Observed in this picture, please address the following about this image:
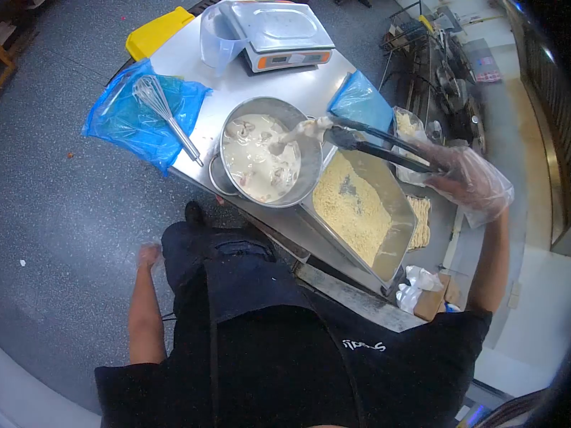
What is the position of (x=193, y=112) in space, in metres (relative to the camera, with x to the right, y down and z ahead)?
(-0.235, -0.272, 0.502)

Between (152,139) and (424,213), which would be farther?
(424,213)

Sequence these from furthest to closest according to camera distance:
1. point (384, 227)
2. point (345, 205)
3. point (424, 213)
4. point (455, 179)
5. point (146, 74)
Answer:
1. point (424, 213)
2. point (384, 227)
3. point (345, 205)
4. point (146, 74)
5. point (455, 179)

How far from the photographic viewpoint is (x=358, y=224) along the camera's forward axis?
0.79m

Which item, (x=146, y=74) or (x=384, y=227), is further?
(x=384, y=227)

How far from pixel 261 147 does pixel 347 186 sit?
1.212ft

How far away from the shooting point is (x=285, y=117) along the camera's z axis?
0.53 metres

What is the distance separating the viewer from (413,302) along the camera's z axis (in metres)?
0.92

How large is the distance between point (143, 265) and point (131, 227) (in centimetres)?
74.8

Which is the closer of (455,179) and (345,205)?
(455,179)

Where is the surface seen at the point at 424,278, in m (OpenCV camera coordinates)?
(0.683, 0.304, 0.880)

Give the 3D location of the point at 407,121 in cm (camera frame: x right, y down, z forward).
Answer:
(58.7, -42.6, 85.0)

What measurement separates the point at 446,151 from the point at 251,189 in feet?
1.45

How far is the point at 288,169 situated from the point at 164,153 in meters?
0.33

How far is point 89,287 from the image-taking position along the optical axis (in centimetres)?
85.2

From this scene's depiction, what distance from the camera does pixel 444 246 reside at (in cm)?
125.9

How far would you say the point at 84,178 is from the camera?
0.84m

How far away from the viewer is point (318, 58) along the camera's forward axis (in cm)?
60.4

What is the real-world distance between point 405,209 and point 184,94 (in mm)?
843

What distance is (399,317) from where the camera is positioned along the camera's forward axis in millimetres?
788

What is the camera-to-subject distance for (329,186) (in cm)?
72.6

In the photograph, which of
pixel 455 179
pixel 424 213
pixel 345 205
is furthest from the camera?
pixel 424 213

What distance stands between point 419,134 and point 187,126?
38.53 inches
